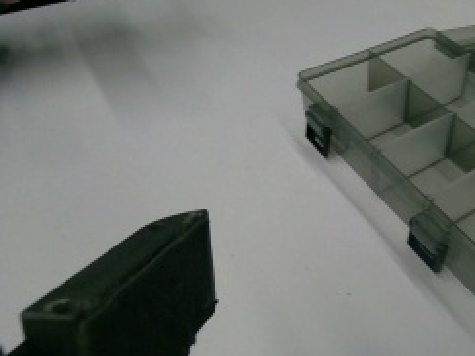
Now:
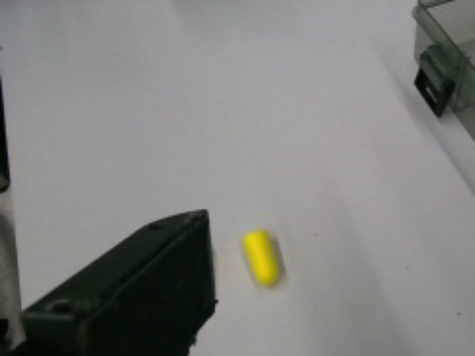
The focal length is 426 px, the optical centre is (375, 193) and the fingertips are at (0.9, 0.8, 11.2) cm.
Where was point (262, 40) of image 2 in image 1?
[183, 118]
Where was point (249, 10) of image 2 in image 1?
[171, 98]
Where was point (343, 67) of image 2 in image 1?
[249, 132]
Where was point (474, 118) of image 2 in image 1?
[352, 155]
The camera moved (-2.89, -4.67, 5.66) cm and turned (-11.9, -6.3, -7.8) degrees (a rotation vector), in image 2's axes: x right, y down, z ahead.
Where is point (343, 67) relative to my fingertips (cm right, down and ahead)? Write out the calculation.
Match in image 1: (249, 132)
Lens distortion: small
Corrected for the turn = (249, 132) rotated by (11.9, 6.3, 7.8) degrees = (309, 26)
Disparity in y = 26 − 67 = -41 px
Pixels from centre = 26 − 193 = -167 px
Depth = (focal length × move down − pixels from centre × move ahead) / disparity = (426 × (-4.67) − (-167) × 5.66) / (-41) = (-1989.42 − (-945.22)) / (-41) = -1044.2 / (-41) = 25.5 cm
Right of the camera = (x − centre x) × depth / focal length = (343 − 375) × 25.5 / 426 = -1.9 cm
Down from the camera = (y − centre y) × depth / focal length = (67 − 193) × 25.5 / 426 = -7.5 cm
Offset = (right, down, depth) − fingertips = (-1.9, -7.5, 25.5) − (0.9, 0.8, 11.2) = (-2.8, -8.3, 14.3) cm
Between the fingers? no
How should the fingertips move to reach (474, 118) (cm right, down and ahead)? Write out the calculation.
Match in image 1: (352, 155)
Lens distortion: small
Corrected for the turn = (352, 155) rotated by (11.9, 6.3, 7.8) degrees = (411, 63)
Disparity in x = 411 − 474 = -63 px
Pixels from centre = 411 − 375 = 36 px
Depth = (focal length × move right − pixels from centre × move ahead) / disparity = (426 × (-2.89) − 36 × 5.66) / (-63) = (-1231.14 − 203.76) / (-63) = -1434.9 / (-63) = 22.8 cm
Right of the camera = (x − centre x) × depth / focal length = (474 − 375) × 22.8 / 426 = 5.3 cm
Down from the camera = (y − centre y) × depth / focal length = (118 − 193) × 22.8 / 426 = -4.0 cm
Offset = (right, down, depth) − fingertips = (5.3, -4.0, 22.8) − (0.9, 0.8, 11.2) = (4.4, -4.8, 11.6) cm
Between the fingers? no
